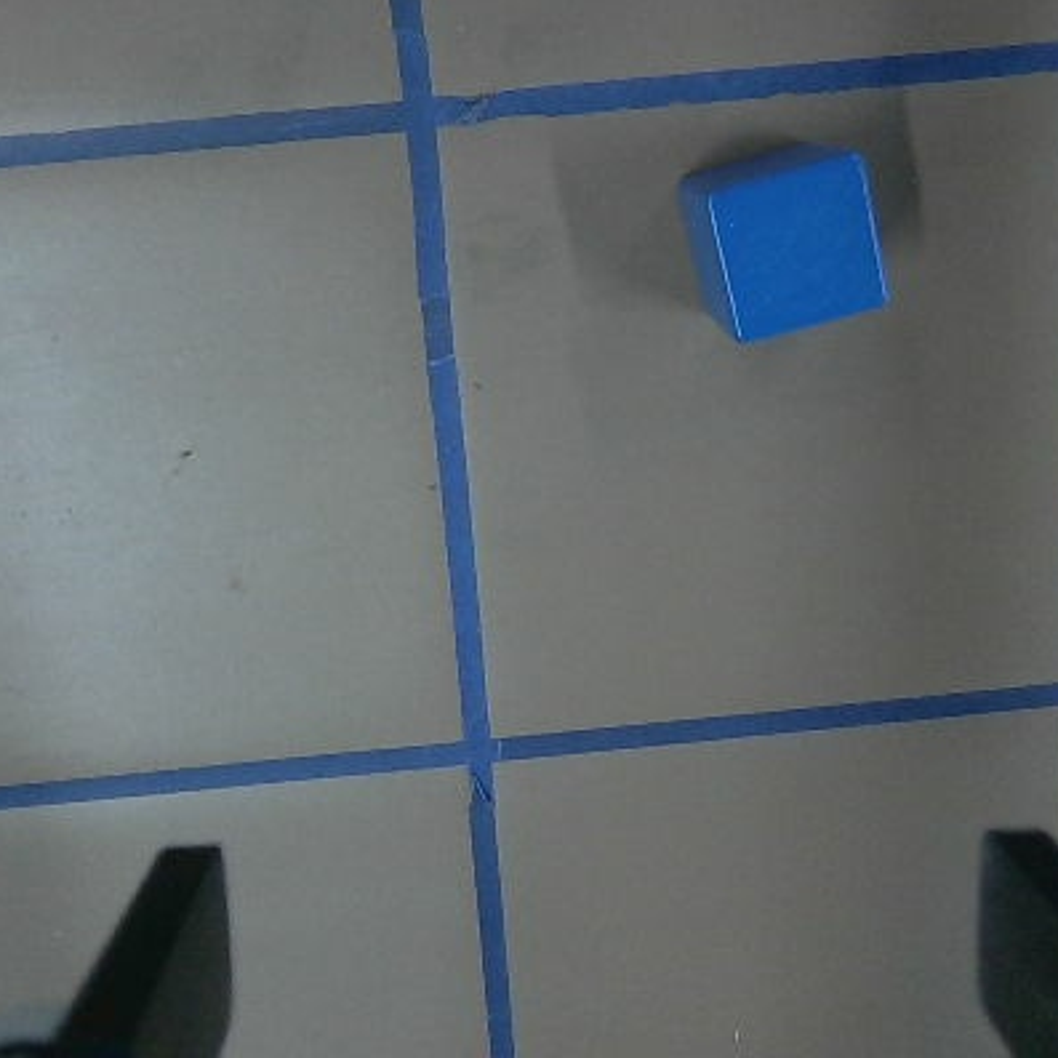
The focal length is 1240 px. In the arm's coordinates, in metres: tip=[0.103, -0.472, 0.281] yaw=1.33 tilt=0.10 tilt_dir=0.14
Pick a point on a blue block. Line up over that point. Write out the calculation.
Blue block: pixel (779, 225)
Spot straight below the gripper: (506, 415)
Gap right in the picture ≈ 0.083 m
Gap up in the picture ≈ 0.067 m
Picture right, in the arm's axes = (cos(yaw), sin(yaw)) = (cos(1.33), sin(1.33)) = (0.238, 0.971)
Picture up, in the arm's axes = (-sin(yaw), cos(yaw)) = (-0.971, 0.238)
Move = gap right × picture right + gap up × picture up = 0.083 × (0.238, 0.971) + 0.067 × (-0.971, 0.238) = (-0.045, 0.097) m
New position = tip + move = (0.103, -0.472) + (-0.045, 0.097) = (0.058, -0.375) m
Distance to move = √((-0.045)² + 0.097²) = 0.107 m
Already lined up (within 0.02 m)? 0.107 ≥ 0.02, so no
